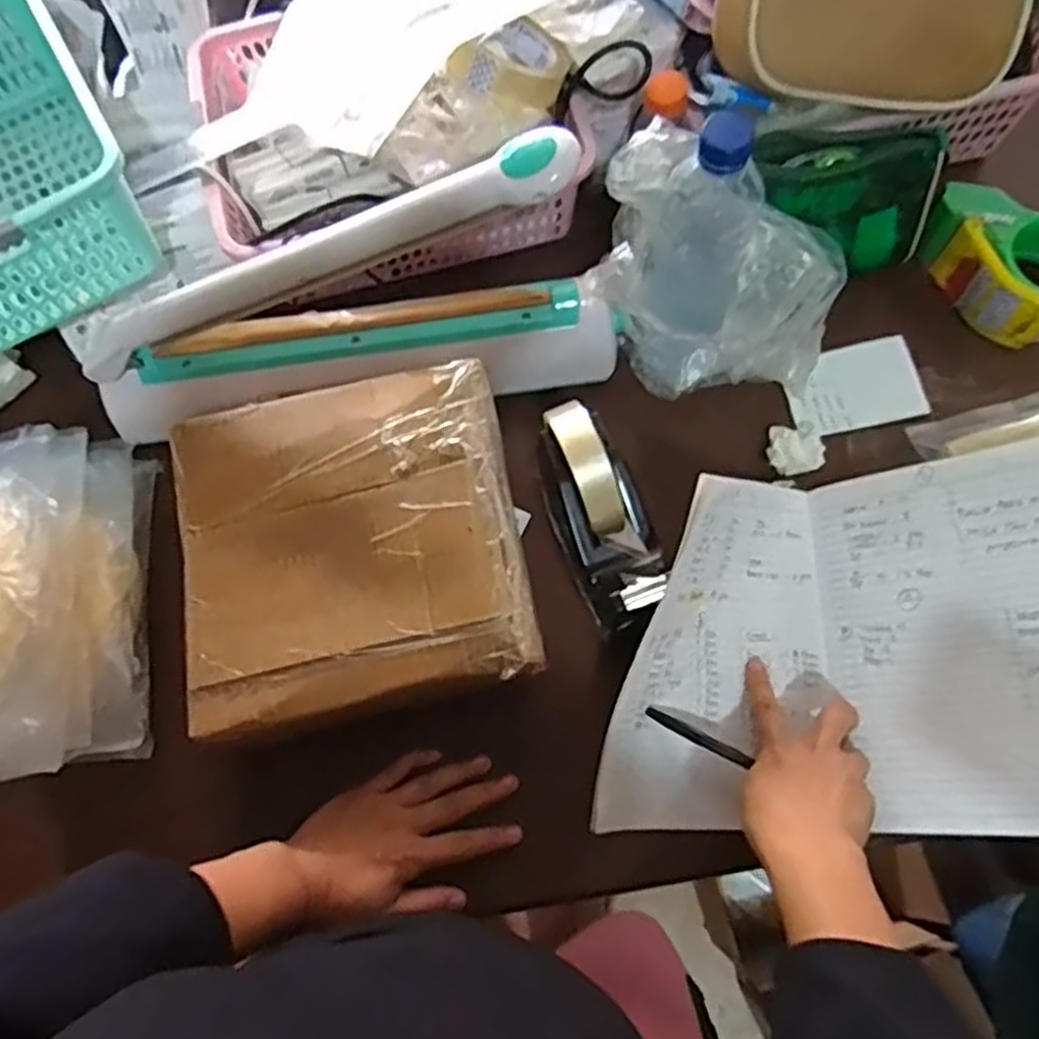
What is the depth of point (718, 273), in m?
0.485
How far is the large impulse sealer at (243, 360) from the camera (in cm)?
53.9
